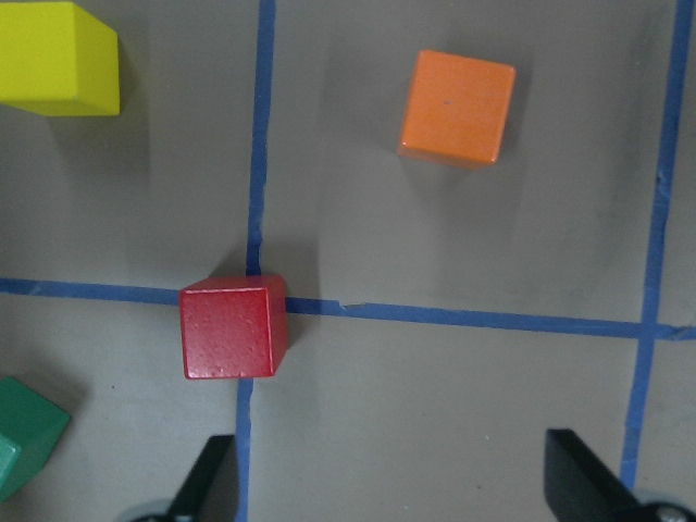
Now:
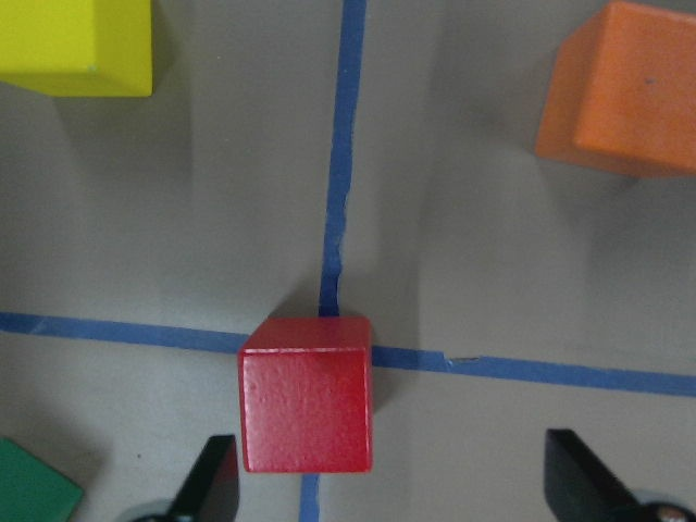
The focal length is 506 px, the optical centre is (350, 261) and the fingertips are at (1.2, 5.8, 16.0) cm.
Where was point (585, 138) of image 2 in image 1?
[407, 141]
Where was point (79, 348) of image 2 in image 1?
[67, 305]
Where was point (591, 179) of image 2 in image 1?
[438, 172]
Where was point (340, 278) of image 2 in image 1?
[261, 247]
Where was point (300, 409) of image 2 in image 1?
[223, 332]
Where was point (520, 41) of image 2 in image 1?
[383, 74]
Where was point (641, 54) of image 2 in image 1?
[440, 85]
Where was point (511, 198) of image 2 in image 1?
[383, 186]
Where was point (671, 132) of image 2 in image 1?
[463, 135]
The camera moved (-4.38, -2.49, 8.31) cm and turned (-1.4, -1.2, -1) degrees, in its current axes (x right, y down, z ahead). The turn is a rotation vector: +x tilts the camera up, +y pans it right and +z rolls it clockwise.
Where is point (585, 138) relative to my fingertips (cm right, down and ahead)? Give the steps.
In image 1: (407, 141)
Lens distortion: small
Corrected for the turn = (407, 141) rotated by (1.4, 1.2, 1) degrees = (420, 129)
Parallax in x = 420 - 585 = -165 px
Pixels from centre = 420 - 350 = 70 px
Depth = (focal length · move right - pixels from centre · move ahead) / parallax = (506 · (-4.38) - 70 · 8.31) / (-165) = (-2216.28 - 581.7) / (-165) = -2797.98 / (-165) = 17.0 cm
Right of the camera = (x - centre x) · depth / focal length = (585 - 350) · 17.0 / 506 = 7.9 cm
Down from the camera = (y - centre y) · depth / focal length = (138 - 261) · 17.0 / 506 = -4.1 cm
Offset = (right, down, depth) - fingertips = (7.9, -4.1, 17.0) - (1.2, 5.8, 16.0) = (6.7, -9.9, 1.0) cm
Would the fingertips close on that exact spot? no
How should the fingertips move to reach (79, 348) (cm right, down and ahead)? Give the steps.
In image 1: (67, 305)
Lens distortion: small
Corrected for the turn = (67, 305) rotated by (1.4, 1.2, 1) degrees = (81, 287)
Parallax in y = 287 - 348 = -61 px
Pixels from centre = 287 - 261 = 26 px
Depth = (focal length · move down - pixels from centre · move ahead) / parallax = (506 · (-2.49) - 26 · 8.31) / (-61) = (-1259.94 - 216.06) / (-61) = -1476 / (-61) = 24.2 cm
Right of the camera = (x - centre x) · depth / focal length = (79 - 350) · 24.2 / 506 = -13.0 cm
Down from the camera = (y - centre y) · depth / focal length = (348 - 261) · 24.2 / 506 = 4.2 cm
Offset = (right, down, depth) - fingertips = (-13.0, 4.2, 24.2) - (1.2, 5.8, 16.0) = (-14.2, -1.6, 8.2) cm
Would the fingertips close on that exact spot? no
